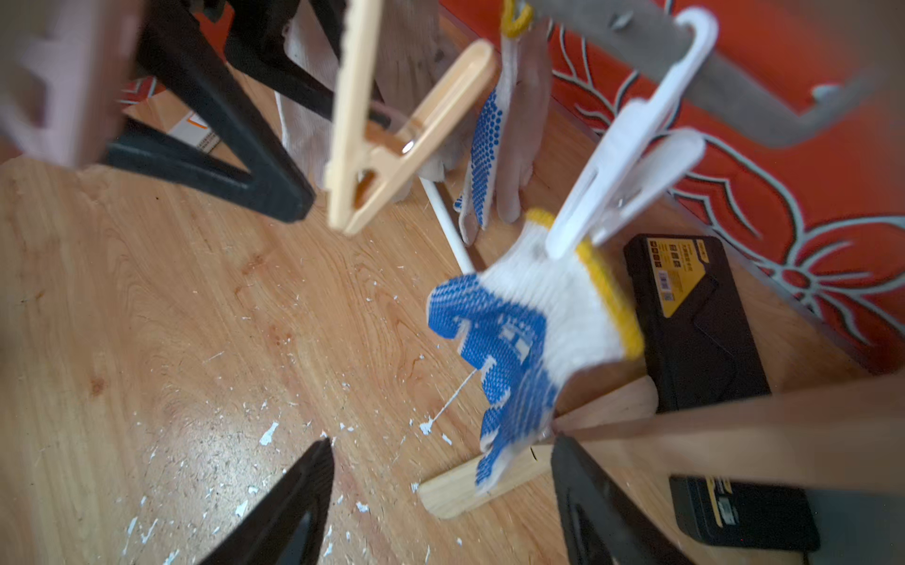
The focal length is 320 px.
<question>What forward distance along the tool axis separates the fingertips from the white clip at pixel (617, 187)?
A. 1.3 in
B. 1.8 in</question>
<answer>A. 1.3 in</answer>
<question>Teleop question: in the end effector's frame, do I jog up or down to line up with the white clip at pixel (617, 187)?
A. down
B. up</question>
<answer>B. up</answer>
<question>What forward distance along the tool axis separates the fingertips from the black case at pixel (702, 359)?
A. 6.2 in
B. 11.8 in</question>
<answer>A. 6.2 in</answer>
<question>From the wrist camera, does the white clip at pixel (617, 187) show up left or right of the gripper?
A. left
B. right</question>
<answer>B. right</answer>
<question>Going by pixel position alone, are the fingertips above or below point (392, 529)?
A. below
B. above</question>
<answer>B. above</answer>
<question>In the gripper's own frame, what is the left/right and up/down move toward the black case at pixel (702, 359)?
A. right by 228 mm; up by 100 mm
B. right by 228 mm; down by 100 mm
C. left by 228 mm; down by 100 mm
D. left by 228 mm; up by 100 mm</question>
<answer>B. right by 228 mm; down by 100 mm</answer>
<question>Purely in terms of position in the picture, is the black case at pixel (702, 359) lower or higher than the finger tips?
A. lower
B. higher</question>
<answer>B. higher</answer>
